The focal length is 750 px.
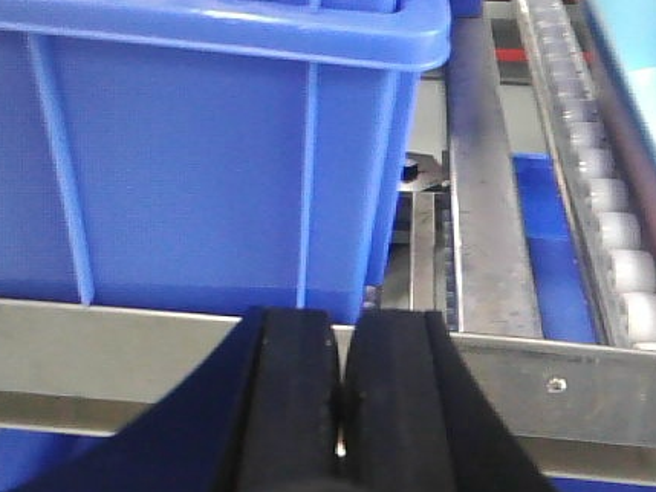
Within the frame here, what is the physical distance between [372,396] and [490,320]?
27.6cm

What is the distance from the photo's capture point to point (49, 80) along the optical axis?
279 mm

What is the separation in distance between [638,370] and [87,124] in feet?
0.868

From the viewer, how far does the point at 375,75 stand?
27.5cm

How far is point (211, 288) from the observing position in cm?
35.3

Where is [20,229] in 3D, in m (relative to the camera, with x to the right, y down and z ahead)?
(-0.135, -0.007, 0.334)

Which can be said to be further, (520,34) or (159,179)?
(520,34)

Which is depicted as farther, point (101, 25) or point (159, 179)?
point (159, 179)

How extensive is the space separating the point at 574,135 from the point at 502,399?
0.228 meters

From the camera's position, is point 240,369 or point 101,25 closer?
point 240,369

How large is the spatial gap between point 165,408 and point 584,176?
43.5cm

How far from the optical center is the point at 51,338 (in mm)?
368

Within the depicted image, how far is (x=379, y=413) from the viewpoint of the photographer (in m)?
0.092

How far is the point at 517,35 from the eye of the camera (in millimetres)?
674

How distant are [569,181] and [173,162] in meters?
0.281

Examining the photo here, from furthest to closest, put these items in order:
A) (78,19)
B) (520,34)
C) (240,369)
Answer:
(520,34) → (78,19) → (240,369)

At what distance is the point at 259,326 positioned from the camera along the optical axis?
110 millimetres

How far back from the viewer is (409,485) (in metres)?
0.079

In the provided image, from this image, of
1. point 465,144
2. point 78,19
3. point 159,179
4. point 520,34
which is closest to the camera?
point 78,19

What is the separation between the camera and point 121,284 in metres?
0.353

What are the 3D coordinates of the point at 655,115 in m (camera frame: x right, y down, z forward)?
(0.230, -0.092, 0.529)

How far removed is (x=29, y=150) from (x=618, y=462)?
310mm

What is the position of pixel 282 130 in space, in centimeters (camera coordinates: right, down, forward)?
(-1.8, -4.5, 29.3)
